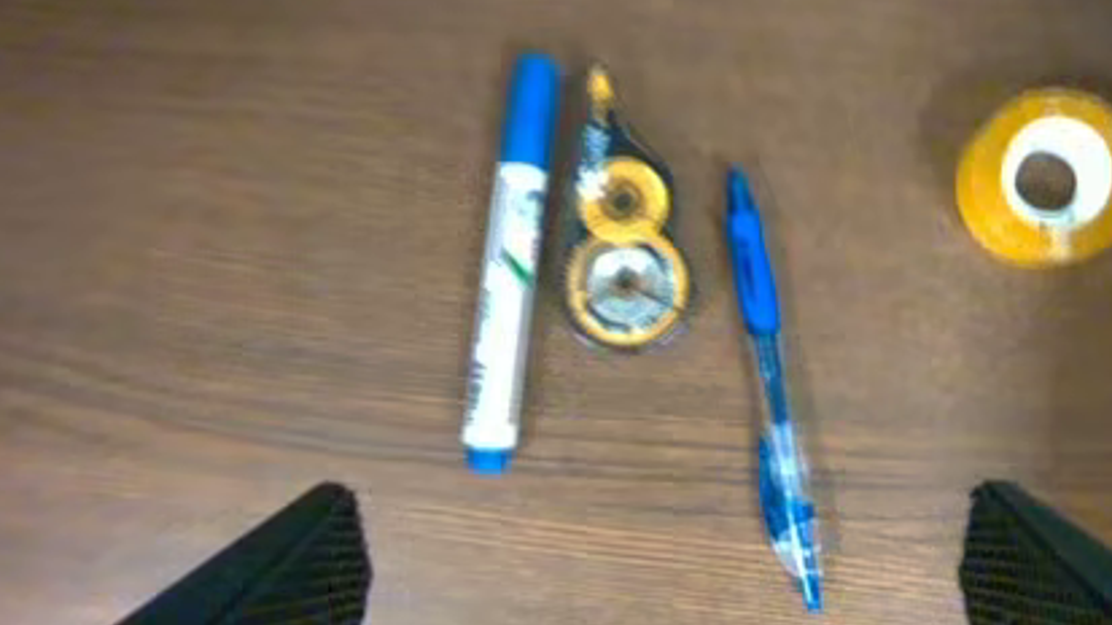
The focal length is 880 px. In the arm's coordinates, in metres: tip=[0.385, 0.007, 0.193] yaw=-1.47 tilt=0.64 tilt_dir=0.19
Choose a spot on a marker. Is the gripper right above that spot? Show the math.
Marker: at (531, 109)
Where the gripper would land: (709, 426)
Gap right in the picture ≈ -0.061 m
Gap up in the picture ≈ 0.106 m
Picture right, in the arm's axes = (cos(yaw), sin(yaw)) = (cos(-1.47), sin(-1.47)) = (0.101, -0.995)
Picture up, in the arm's axes = (-sin(yaw), cos(yaw)) = (0.995, 0.101)
Move = gap right × picture right + gap up × picture up = -0.061 × (0.101, -0.995) + 0.106 × (0.995, 0.101) = (0.099, 0.071) m
Target = tip + move = (0.385, 0.007) + (0.099, 0.071) = (0.484, 0.078) m
Distance to move = √(0.099² + 0.071²) = 0.122 m
Lined up (within 0.02 m)? 0.122 ≥ 0.02, so no
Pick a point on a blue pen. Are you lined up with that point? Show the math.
Blue pen: at (784, 483)
Where the gripper would land: (709, 426)
Gap right in the picture ≈ 0.025 m
Gap up in the picture ≈ -0.018 m
Picture right, in the arm's axes = (cos(yaw), sin(yaw)) = (cos(-1.47), sin(-1.47)) = (0.101, -0.995)
Picture up, in the arm's axes = (-sin(yaw), cos(yaw)) = (0.995, 0.101)
Move = gap right × picture right + gap up × picture up = 0.025 × (0.101, -0.995) + (-0.018) × (0.995, 0.101) = (-0.015, -0.027) m
Target = tip + move = (0.385, 0.007) + (-0.015, -0.027) = (0.370, -0.020) m
Distance to move = √((-0.015)² + (-0.027)²) = 0.031 m
Lined up (within 0.02 m)? 0.031 ≥ 0.02, so no
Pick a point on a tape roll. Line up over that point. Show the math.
Tape roll: at (1054, 224)
Where the gripper would land: (709, 426)
Gap right in the picture ≈ 0.111 m
Gap up in the picture ≈ 0.065 m
Picture right, in the arm's axes = (cos(yaw), sin(yaw)) = (cos(-1.47), sin(-1.47)) = (0.101, -0.995)
Picture up, in the arm's axes = (-sin(yaw), cos(yaw)) = (0.995, 0.101)
Move = gap right × picture right + gap up × picture up = 0.111 × (0.101, -0.995) + 0.065 × (0.995, 0.101) = (0.076, -0.104) m
Target = tip + move = (0.385, 0.007) + (0.076, -0.104) = (0.461, -0.097) m
Distance to move = √(0.076² + (-0.104)²) = 0.129 m
Lined up before the move (within 0.02 m)? 0.129 ≥ 0.02, so no
